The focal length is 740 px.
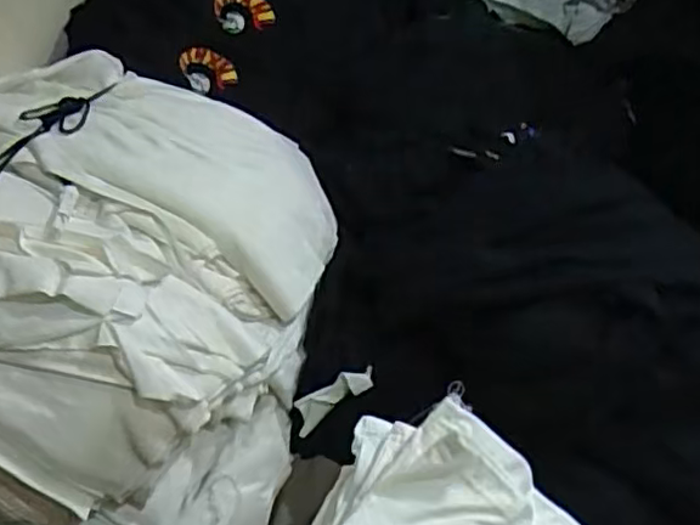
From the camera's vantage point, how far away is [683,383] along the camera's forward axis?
2.422 ft

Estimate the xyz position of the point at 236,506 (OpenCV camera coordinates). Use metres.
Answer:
(-0.122, 0.258, 0.770)

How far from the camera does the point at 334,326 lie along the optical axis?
0.844m

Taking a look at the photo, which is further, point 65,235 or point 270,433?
point 270,433

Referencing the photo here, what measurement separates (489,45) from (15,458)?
2.995 feet

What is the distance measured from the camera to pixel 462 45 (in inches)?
45.47

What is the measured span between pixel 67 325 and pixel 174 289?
112 mm

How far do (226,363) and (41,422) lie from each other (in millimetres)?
173

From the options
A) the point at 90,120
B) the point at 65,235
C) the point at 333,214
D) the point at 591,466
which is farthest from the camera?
the point at 333,214

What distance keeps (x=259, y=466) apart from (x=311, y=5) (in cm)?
66.7

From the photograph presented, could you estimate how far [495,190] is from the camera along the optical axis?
89.9 centimetres

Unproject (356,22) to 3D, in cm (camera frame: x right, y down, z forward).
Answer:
(0.7, -35.2, 109.1)

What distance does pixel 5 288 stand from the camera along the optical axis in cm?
61.5

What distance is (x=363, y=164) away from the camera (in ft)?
3.185

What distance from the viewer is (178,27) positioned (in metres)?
1.107

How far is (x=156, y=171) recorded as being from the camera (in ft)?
2.598

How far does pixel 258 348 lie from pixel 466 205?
0.963 feet

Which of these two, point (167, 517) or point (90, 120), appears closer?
point (167, 517)

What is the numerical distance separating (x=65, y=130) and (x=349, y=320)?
1.251 ft

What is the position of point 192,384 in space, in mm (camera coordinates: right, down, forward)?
(-145, 111, 660)

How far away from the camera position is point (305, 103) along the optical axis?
3.800ft

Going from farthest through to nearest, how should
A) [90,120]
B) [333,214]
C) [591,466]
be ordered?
1. [333,214]
2. [90,120]
3. [591,466]

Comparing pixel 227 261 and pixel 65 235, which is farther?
pixel 227 261
